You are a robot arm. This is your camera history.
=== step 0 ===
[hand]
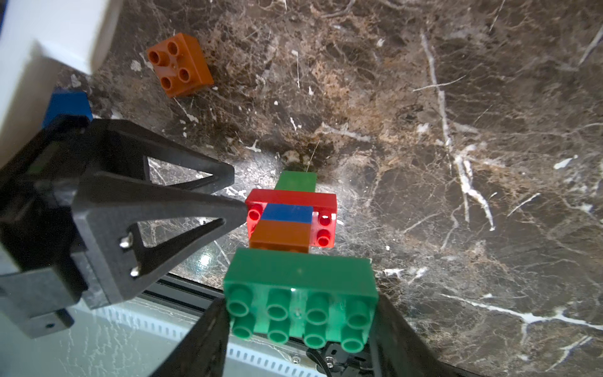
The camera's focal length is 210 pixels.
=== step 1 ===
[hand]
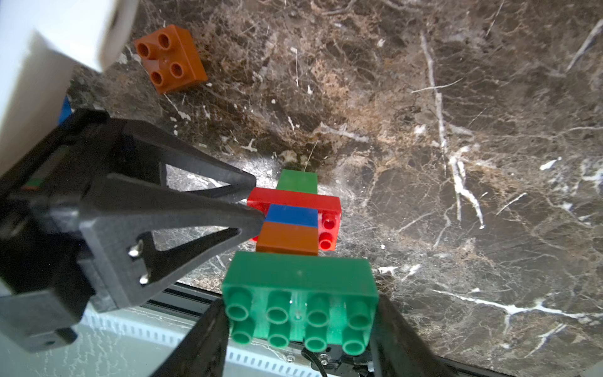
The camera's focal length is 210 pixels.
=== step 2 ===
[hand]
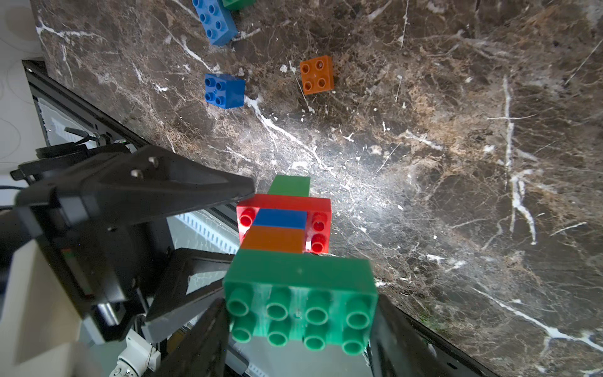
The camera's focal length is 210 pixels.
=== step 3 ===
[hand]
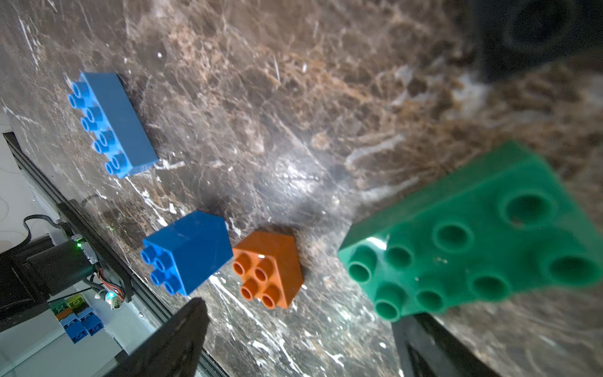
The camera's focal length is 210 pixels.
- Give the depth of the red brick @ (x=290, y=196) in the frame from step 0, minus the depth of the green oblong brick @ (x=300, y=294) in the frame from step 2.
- 6 cm
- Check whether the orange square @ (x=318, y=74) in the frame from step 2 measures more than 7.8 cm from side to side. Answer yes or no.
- no
